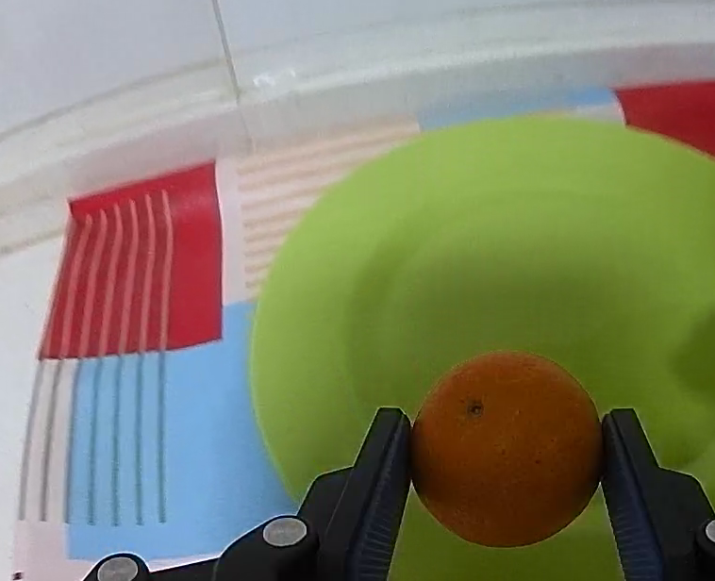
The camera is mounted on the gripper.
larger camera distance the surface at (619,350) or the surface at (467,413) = surface at (619,350)
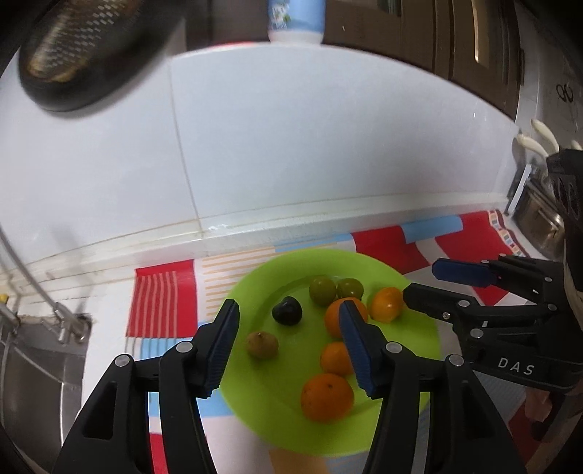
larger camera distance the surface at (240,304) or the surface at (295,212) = surface at (295,212)
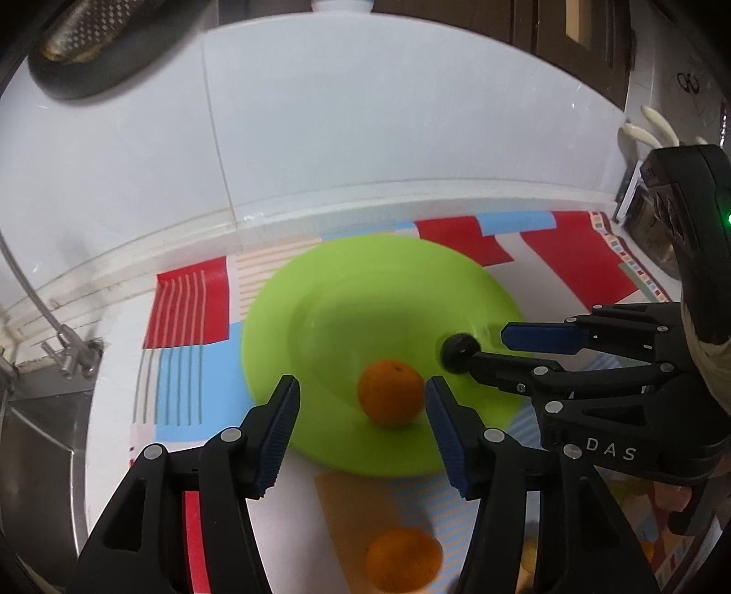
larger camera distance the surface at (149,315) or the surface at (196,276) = surface at (196,276)
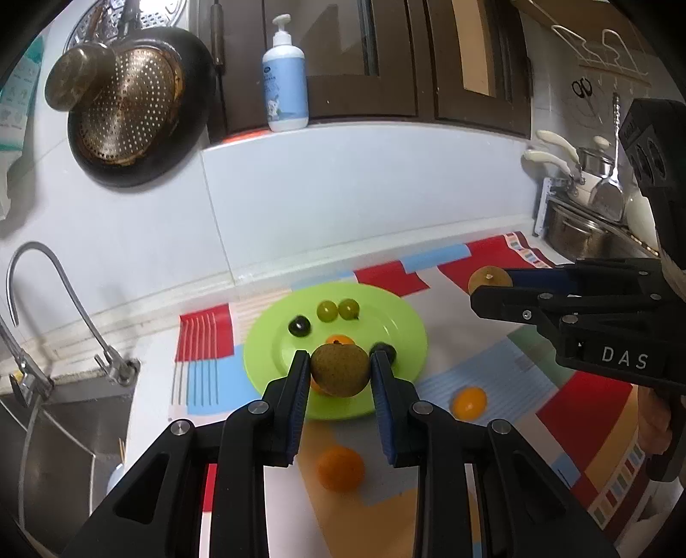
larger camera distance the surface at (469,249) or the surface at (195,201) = surface at (469,249)
